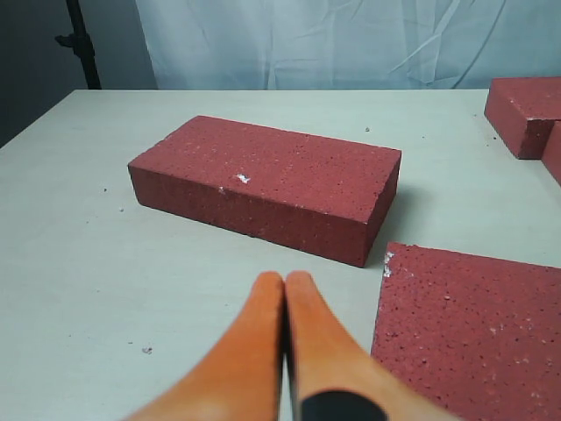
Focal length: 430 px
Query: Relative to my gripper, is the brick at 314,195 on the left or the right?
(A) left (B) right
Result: B
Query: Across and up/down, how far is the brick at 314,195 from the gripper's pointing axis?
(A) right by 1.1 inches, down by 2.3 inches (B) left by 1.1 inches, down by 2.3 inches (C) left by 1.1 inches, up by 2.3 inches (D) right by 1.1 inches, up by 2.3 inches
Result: A
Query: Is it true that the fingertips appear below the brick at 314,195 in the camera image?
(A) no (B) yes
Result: B
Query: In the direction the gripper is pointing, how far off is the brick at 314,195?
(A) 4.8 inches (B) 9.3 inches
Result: B
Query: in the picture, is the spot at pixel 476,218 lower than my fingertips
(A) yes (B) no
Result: B
